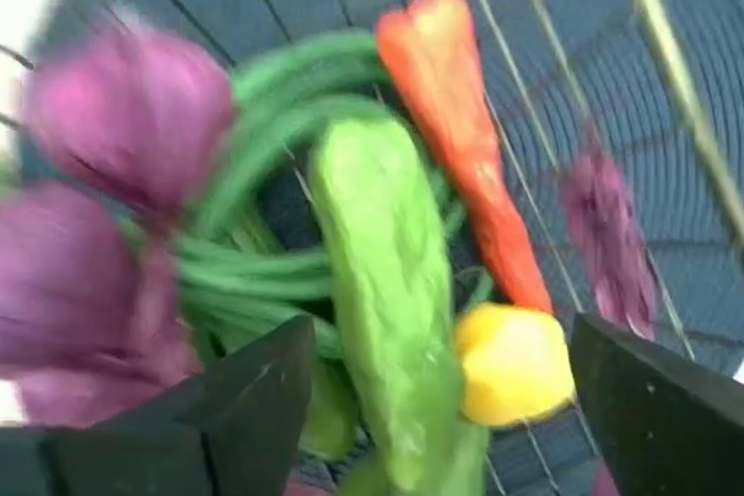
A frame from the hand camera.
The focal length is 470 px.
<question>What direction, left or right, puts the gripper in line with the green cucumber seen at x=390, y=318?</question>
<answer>left</answer>
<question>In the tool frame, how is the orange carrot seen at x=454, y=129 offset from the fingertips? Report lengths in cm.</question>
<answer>right: 1.1 / up: 3.7 / forward: 8.5</answer>
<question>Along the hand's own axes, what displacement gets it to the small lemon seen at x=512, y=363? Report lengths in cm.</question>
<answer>right: 3.1 / down: 4.0 / forward: 4.9</answer>
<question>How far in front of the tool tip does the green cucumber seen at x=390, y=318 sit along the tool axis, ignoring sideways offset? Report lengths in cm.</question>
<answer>4.1</answer>
